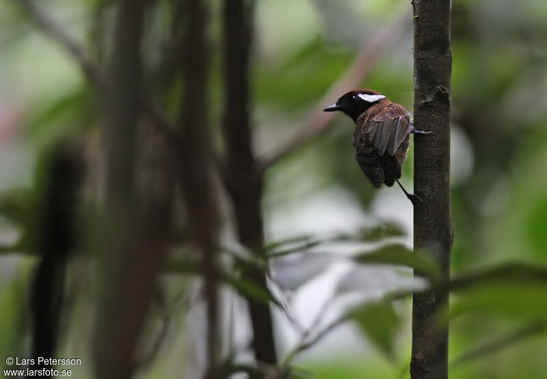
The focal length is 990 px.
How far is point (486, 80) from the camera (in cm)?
122.8
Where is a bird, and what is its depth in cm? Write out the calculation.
Position in the image: (378, 135)
Endpoints: (359, 90), (414, 203)
Apparent size = √((414 - 359)² + (203 - 90)²) = 126 px
True size ≈ 11.6 cm
Depth = focal length × true size / apparent size = 990 × 11.6 / 126 = 91.1 cm
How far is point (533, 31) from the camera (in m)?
1.24
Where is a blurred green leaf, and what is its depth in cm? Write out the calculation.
Position in the image: (336, 237)
Endpoints: (264, 250), (402, 228)
Apparent size = √((402 - 264)² + (250 - 228)²) = 140 px
True size ≈ 10.4 cm
Depth = focal length × true size / apparent size = 990 × 10.4 / 140 = 73.5 cm
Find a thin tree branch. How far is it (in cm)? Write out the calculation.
Position in the image: (339, 87)
Endpoints: (264, 169), (407, 12)
Apparent size = √((407 - 264)² + (169 - 12)²) = 212 px
True size ≈ 21.7 cm
Depth = focal length × true size / apparent size = 990 × 21.7 / 212 = 101.3 cm
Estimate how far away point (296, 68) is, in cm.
115.5
